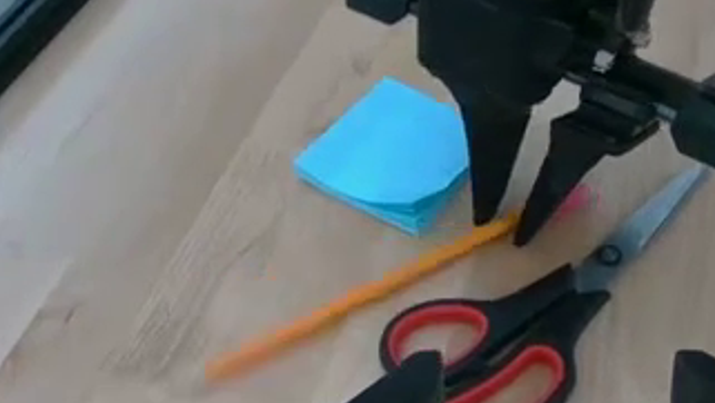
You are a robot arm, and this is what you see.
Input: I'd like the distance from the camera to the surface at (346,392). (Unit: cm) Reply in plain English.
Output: The range from the camera to the surface at (346,392) is 29.4cm.
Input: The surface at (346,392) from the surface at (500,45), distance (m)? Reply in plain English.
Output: A string stretched from the surface at (346,392) to the surface at (500,45) would measure 0.149m.
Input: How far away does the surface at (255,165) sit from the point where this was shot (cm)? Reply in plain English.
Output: In camera coordinates, the surface at (255,165) has a depth of 38.7cm.
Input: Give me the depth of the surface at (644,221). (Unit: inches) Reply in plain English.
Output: Along the camera's viewing axis, the surface at (644,221) is 12.2in out.
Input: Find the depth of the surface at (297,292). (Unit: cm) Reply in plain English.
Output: The surface at (297,292) appears at a camera distance of 33.1cm.
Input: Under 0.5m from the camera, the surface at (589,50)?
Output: yes
